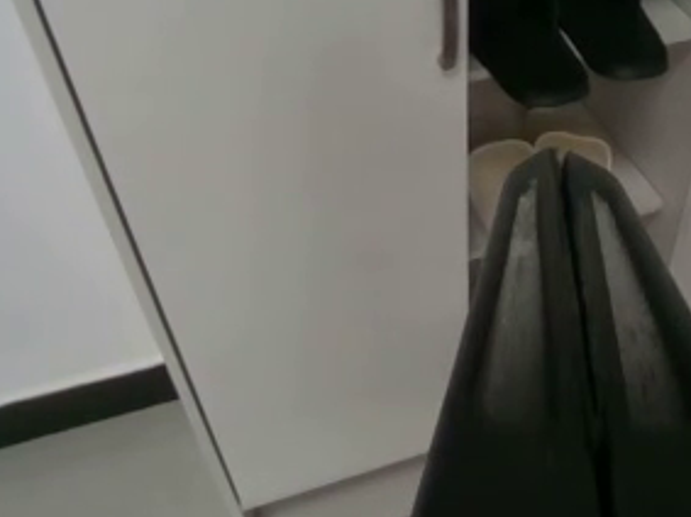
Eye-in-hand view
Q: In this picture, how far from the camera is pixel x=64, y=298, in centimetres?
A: 107.9 centimetres, roughly.
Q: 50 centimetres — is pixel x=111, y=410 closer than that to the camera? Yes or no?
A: no
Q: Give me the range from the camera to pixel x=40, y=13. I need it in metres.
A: Estimated at 0.502 metres.
